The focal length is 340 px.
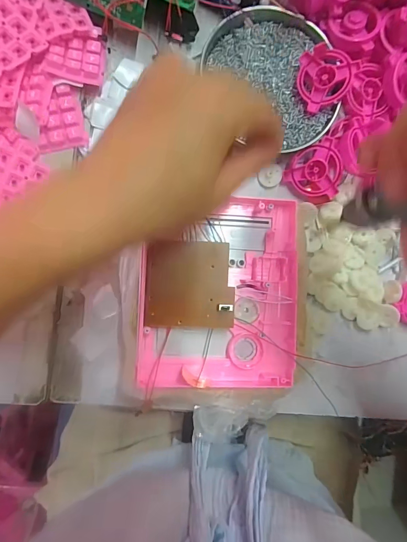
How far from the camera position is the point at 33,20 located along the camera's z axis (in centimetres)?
28.6

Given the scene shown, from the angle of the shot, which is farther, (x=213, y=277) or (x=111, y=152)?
(x=213, y=277)

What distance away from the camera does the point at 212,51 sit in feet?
1.064

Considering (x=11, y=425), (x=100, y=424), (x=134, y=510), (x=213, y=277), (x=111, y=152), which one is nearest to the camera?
(x=111, y=152)

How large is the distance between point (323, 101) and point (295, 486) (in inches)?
14.28

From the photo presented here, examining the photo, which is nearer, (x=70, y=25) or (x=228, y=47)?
(x=70, y=25)

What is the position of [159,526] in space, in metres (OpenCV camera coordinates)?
(-0.027, 0.158, 0.209)

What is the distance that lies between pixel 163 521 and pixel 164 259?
0.597ft

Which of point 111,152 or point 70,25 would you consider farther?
point 70,25

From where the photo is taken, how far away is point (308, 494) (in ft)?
1.026

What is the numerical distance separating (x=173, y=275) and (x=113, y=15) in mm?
234

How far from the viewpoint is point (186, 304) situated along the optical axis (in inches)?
11.29

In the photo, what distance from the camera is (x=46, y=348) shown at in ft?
0.981

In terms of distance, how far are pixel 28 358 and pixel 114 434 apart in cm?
14.6

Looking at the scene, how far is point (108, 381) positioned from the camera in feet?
1.015

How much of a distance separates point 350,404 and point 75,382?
0.273m

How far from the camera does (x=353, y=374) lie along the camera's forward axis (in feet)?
1.147

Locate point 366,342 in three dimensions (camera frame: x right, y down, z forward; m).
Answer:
(0.167, 0.073, 0.347)

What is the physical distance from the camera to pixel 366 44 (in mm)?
315

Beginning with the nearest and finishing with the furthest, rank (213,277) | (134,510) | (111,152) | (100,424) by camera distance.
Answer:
(111,152) < (134,510) < (213,277) < (100,424)

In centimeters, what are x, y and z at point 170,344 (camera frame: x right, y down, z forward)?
(-2.9, 6.5, 30.0)

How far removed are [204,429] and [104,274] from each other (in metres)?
0.165

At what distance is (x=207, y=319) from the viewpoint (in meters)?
0.287
